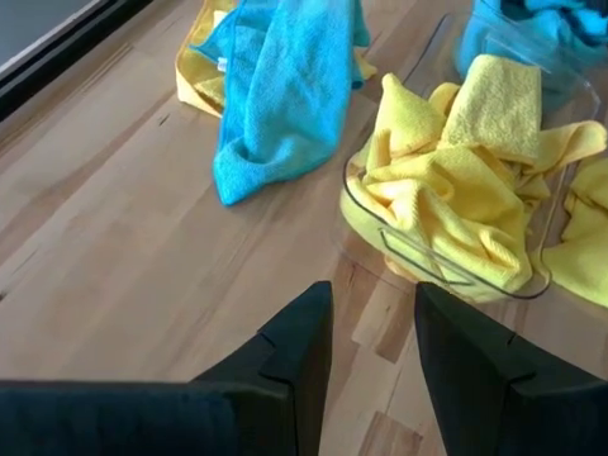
Input: Estimate how far from the lens the point at (181, 367) is.
Options: 0.323 meters | 0.153 meters
Output: 0.323 meters
Input: Estimate how far from the lens the point at (479, 329) is.
Options: 0.122 meters | 0.073 meters | 0.337 meters | 0.203 meters
Output: 0.073 meters
Input: Estimate how far from the lens the point at (464, 53) is.
Options: 0.446 meters | 0.219 meters
Output: 0.446 meters
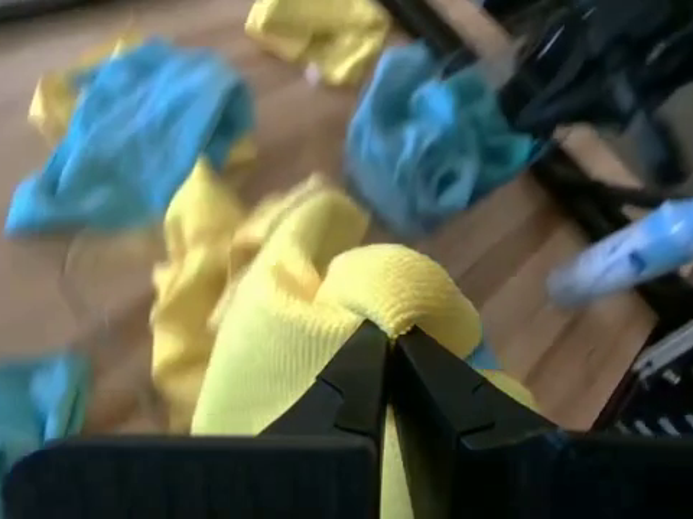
Input: Estimate how far from the lens the point at (10, 348) is.
Options: 0.374 meters | 0.663 meters
Output: 0.374 meters
Input: Estimate how far from the lens the point at (204, 332) is.
Options: 0.372 meters | 0.178 meters | 0.776 meters
Output: 0.372 meters
Input: Estimate how far from the lens the point at (448, 430) is.
Options: 0.033 meters | 0.063 meters | 0.120 meters
Output: 0.063 meters
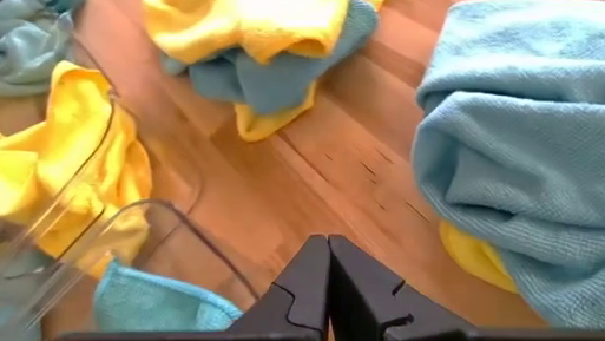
Input: Estimate how far from the lens the point at (288, 102) is.
Options: 0.392 meters | 0.279 meters | 0.551 meters | 0.198 meters
Output: 0.279 meters
Input: Estimate how far from the lens the point at (308, 301) is.
Options: 0.310 meters | 0.066 meters | 0.143 meters
Output: 0.066 meters
Input: Estimate how far from the lens the point at (477, 308) is.
Options: 0.055 meters | 0.208 meters | 0.107 meters | 0.404 meters
Output: 0.208 meters
